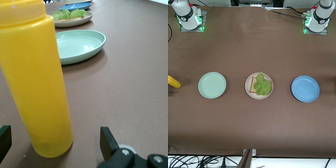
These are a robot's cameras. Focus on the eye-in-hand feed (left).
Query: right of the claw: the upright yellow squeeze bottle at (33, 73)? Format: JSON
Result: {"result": false}
